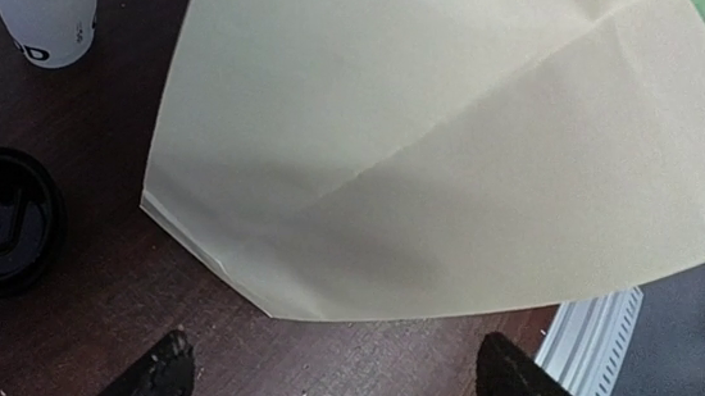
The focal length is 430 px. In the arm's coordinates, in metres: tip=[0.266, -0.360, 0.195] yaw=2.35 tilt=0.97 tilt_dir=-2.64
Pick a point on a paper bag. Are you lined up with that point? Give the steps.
Paper bag: at (446, 96)
Where the gripper would land, going straight down: (230, 347)
Error right in the image ≈ 0.007 m
Error up in the image ≈ 0.050 m
Image right, in the arm's axes = (cos(yaw), sin(yaw)) = (cos(2.35), sin(2.35)) = (-0.703, 0.711)
Image up, in the arm's axes = (-sin(yaw), cos(yaw)) = (-0.711, -0.703)
Move = error right × image right + error up × image up = 0.007 × (-0.703, 0.711) + 0.050 × (-0.711, -0.703) = (-0.040, -0.030) m
New position = tip + move = (0.266, -0.360) + (-0.040, -0.030) = (0.226, -0.390) m
Distance to move = √((-0.040)² + (-0.030)²) = 0.050 m
Lined up (within 0.02 m)? 0.050 ≥ 0.02, so no
